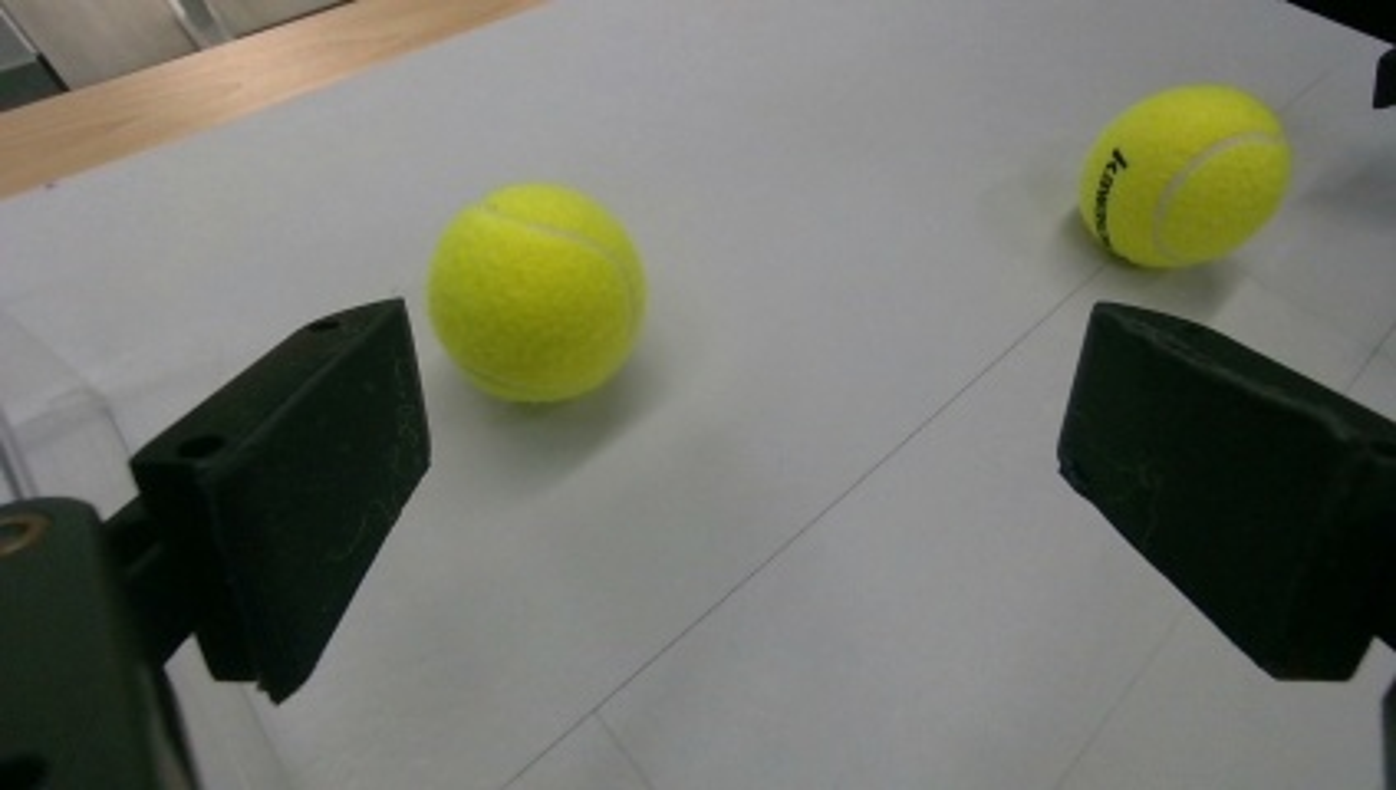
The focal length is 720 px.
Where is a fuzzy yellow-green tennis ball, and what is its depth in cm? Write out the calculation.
Position in the image: (1183, 176)
Edges: (1185, 87), (1185, 264)
Apparent size = 264 − 87 = 177 px
Real size ≈ 6.3 cm
Distance = focal length × real size ÷ apparent size = 720 × 6.3 ÷ 177 = 25.6 cm
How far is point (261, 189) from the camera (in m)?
0.291
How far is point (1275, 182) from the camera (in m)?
0.247
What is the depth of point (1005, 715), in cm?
19.1
